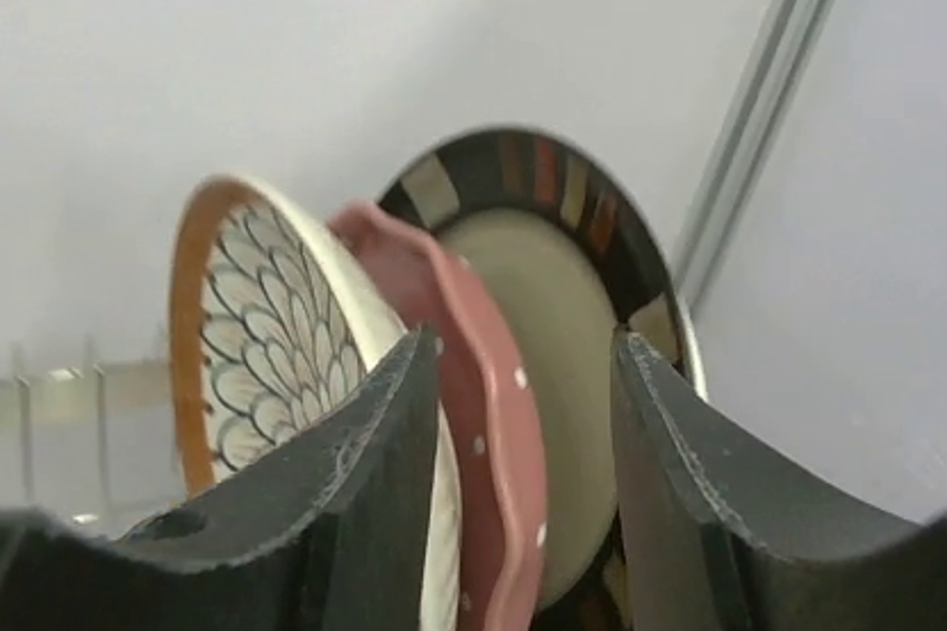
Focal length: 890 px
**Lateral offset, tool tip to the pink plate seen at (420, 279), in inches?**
left: 1.4 inches

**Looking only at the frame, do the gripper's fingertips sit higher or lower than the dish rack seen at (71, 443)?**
higher

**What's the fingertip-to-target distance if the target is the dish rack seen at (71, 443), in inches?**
approx. 16.8 inches

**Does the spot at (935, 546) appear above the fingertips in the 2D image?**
no

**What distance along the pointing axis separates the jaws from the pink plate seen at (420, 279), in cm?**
approx. 9.8 centimeters

